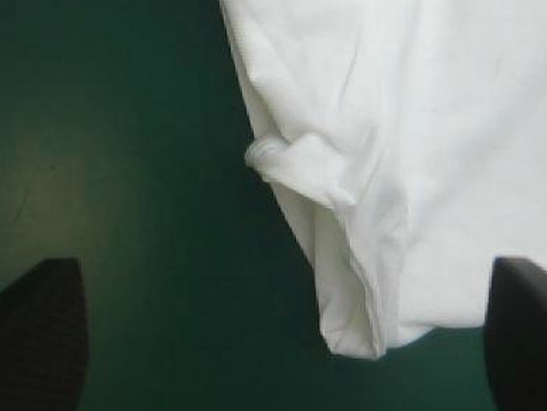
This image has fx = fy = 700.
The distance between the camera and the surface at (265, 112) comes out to 10 inches.
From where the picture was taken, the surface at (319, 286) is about 11 inches away.
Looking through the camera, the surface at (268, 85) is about 10 inches away.
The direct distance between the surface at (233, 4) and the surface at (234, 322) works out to 5 inches.
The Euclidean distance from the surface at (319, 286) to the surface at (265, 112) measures 3 inches.
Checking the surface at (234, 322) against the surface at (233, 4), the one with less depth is the surface at (233, 4).
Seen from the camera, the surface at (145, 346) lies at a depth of 11 inches.
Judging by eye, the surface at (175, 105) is 11 inches from the camera.
